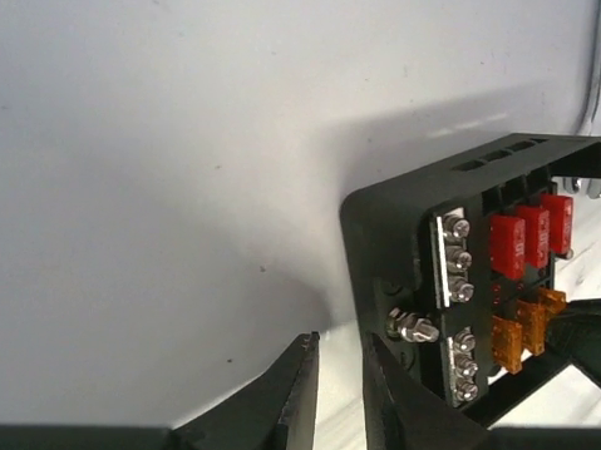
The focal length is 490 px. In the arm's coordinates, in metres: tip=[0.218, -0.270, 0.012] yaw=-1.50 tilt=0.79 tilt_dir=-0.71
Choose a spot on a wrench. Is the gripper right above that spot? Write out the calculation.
Wrench: pixel (597, 122)
Where the gripper would land: (309, 332)
Error right in the picture ≈ 0.139 m
Error up in the picture ≈ 0.060 m
Picture right, in the arm's axes = (cos(yaw), sin(yaw)) = (cos(-1.50), sin(-1.50)) = (0.071, -0.997)
Picture up, in the arm's axes = (-sin(yaw), cos(yaw)) = (0.997, 0.071)
Move = error right × picture right + error up × picture up = 0.139 × (0.071, -0.997) + 0.060 × (0.997, 0.071) = (0.070, -0.134) m
Target = tip + move = (0.218, -0.270) + (0.070, -0.134) = (0.288, -0.404) m
Length of the move = √(0.070² + (-0.134)²) = 0.151 m
Lined up (within 0.02 m)? 0.151 ≥ 0.02, so no
